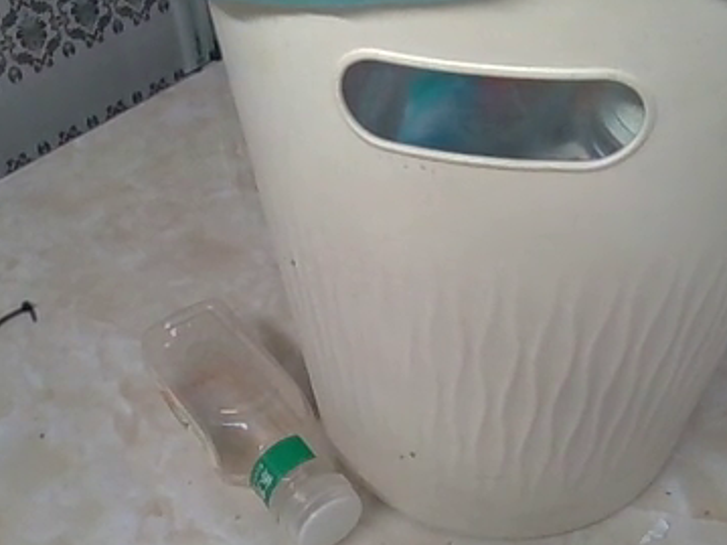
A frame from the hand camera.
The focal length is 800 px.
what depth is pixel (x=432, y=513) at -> 41.0 cm.
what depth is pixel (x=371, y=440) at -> 39.6 cm.
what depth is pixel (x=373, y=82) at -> 24.3 cm.
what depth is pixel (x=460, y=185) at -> 25.4 cm.
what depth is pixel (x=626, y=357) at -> 30.2 cm.
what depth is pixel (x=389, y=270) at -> 29.5 cm.
